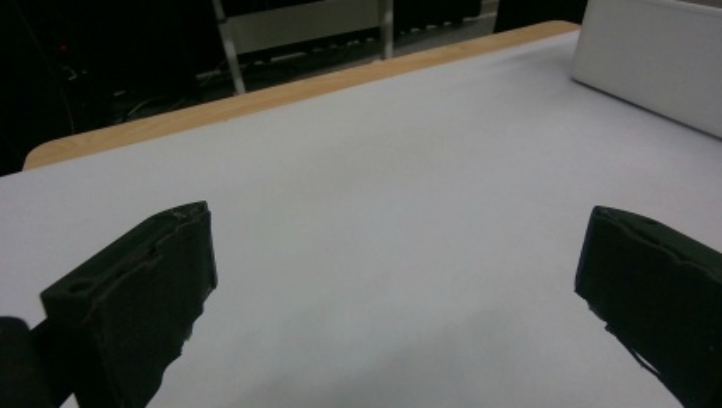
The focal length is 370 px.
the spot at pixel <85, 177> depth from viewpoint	317 millimetres
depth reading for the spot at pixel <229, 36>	1516 millimetres
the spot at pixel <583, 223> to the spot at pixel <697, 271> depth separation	190 millimetres
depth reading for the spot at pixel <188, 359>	193 millimetres
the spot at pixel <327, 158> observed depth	323 millimetres
